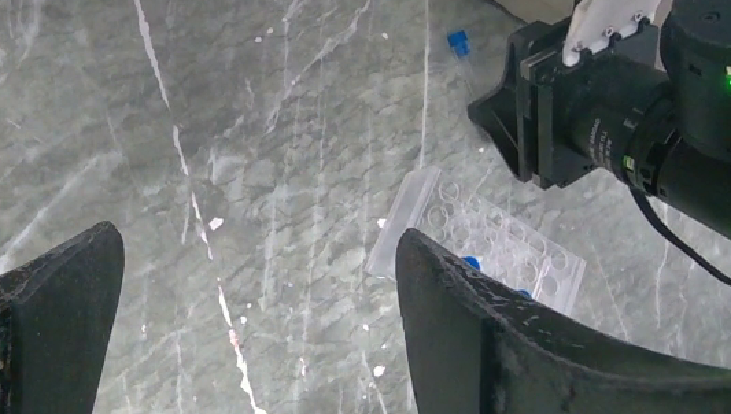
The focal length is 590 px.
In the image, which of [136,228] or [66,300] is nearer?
[66,300]

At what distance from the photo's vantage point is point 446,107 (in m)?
0.433

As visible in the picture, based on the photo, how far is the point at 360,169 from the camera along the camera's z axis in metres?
0.398

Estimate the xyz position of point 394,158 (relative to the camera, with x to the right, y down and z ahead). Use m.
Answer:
(0.018, -0.034, 0.411)

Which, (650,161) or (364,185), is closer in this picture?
(650,161)

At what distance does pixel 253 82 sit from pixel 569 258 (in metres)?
0.270

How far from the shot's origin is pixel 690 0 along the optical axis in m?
0.230

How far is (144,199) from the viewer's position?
0.334 m

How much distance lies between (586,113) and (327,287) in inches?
7.12

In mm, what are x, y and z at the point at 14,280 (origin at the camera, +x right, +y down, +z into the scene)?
(-60, 13, 96)

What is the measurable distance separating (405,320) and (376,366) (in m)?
0.262

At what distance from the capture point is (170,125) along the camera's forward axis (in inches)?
13.56

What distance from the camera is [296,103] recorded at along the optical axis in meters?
0.382

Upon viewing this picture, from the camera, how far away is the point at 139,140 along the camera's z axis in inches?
13.20

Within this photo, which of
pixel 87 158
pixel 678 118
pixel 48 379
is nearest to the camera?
pixel 48 379

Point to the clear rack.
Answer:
[512, 246]

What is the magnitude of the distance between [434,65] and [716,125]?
22.0cm

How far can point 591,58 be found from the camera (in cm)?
31.9
